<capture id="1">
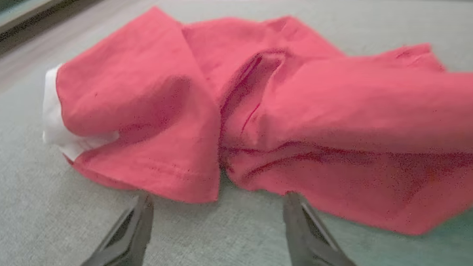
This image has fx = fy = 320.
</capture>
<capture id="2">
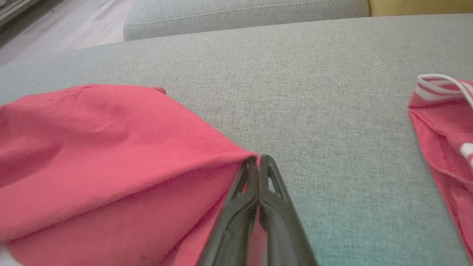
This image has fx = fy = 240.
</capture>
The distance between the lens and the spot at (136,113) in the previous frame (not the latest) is 19.1 centimeters.
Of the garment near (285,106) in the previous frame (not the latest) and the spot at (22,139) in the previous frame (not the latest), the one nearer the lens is the garment near (285,106) in the previous frame (not the latest).
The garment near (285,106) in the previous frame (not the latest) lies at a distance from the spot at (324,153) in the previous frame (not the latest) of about 4.0 centimeters.
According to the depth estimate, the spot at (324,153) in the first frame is 17.3 centimeters from the camera.
